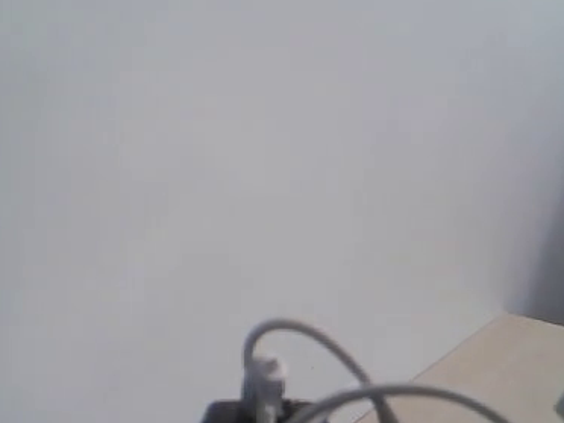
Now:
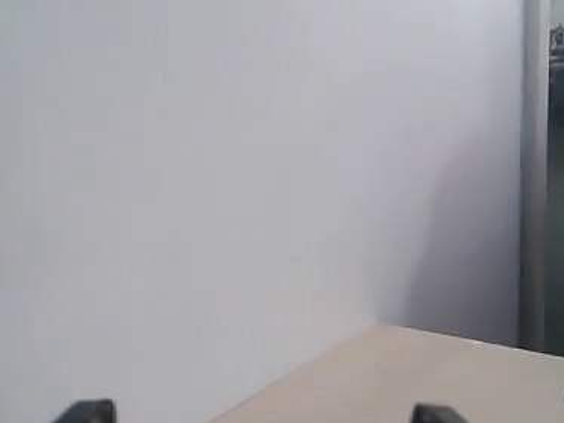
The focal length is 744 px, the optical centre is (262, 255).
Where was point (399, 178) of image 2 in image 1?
[542, 127]
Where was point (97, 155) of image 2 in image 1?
[160, 122]
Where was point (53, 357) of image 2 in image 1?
[100, 404]
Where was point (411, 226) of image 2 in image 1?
[551, 188]
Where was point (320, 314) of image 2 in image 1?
[439, 308]
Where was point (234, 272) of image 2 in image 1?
[337, 266]
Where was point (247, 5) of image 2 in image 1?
out of view
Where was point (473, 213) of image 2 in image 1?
out of view
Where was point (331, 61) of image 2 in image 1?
out of view
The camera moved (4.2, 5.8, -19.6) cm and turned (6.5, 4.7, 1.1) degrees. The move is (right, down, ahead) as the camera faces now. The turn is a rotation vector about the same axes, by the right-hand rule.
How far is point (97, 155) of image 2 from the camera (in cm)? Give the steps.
In image 1: (160, 122)
Lens distortion: small
Corrected for the turn = (160, 122) rotated by (-6.5, -4.7, -1.1) degrees = (97, 209)
Disparity in y = 209 - 155 = 54 px
Pixels from centre = 209 - 255 = -46 px
Depth = (focal length * move down - pixels from centre * move ahead) / disparity = (744 * 5.8 - (-46) * (-19.6)) / 54 = (4315.2 - 901.6) / 54 = 3413.6 / 54 = 63.2 cm
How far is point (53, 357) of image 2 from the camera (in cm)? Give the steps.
In image 1: (100, 404)
Lens distortion: small
Corrected for the turn = (100, 404) rotated by (-6.5, -4.7, -1.1) degrees = (33, 503)
Disparity in y = 503 - 357 = 146 px
Pixels from centre = 503 - 255 = 248 px
Depth = (focal length * move down - pixels from centre * move ahead) / disparity = (744 * 5.8 - 248 * (-19.6)) / 146 = (4315.2 - (-4860.8)) / 146 = 9176 / 146 = 62.8 cm
